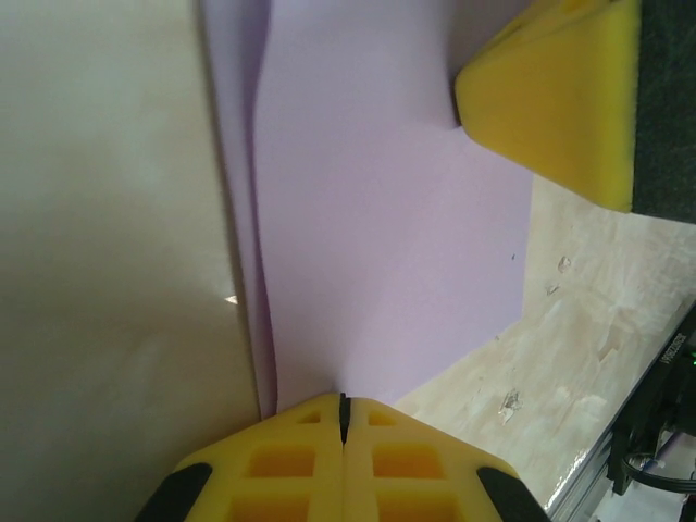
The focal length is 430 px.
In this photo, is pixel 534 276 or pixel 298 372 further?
pixel 534 276

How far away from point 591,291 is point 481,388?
0.275ft

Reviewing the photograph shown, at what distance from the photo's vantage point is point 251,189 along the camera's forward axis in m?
0.070

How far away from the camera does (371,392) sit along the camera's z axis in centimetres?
10.2

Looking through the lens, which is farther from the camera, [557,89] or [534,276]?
[534,276]

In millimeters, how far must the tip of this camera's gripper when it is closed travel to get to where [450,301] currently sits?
43

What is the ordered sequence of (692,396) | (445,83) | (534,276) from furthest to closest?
(692,396), (534,276), (445,83)

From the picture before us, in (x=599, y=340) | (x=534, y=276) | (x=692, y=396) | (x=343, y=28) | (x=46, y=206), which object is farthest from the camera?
(x=692, y=396)

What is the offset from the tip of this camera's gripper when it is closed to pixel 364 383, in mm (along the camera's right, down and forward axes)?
(5, -7, 6)

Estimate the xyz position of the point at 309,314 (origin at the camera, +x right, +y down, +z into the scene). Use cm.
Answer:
(-0.6, 1.0, 8.4)

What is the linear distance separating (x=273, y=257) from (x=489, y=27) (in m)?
0.075

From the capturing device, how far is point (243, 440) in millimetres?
71

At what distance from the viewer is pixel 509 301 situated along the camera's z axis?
0.137 metres

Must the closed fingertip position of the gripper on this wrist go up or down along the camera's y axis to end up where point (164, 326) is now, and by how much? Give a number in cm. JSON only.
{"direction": "up", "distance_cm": 2.5}

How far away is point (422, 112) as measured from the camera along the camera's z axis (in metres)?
0.091

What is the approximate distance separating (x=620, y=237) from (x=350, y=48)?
0.176 metres

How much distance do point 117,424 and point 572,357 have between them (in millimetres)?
187

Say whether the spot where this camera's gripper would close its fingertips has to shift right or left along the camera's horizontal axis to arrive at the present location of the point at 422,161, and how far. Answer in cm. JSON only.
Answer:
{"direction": "right", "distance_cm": 1.7}

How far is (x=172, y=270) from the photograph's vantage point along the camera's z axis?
6.4cm

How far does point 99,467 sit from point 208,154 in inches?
1.97

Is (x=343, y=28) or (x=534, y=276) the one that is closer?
(x=343, y=28)

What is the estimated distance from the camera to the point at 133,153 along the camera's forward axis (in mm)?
57

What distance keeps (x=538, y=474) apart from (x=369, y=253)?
6.73 inches

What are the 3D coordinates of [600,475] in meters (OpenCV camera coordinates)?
(0.175, 0.142, 0.284)

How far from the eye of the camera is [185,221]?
0.210 ft

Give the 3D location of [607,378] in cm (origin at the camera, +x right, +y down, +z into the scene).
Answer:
(14.9, 6.4, 23.7)

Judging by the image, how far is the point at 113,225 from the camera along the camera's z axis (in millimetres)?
58
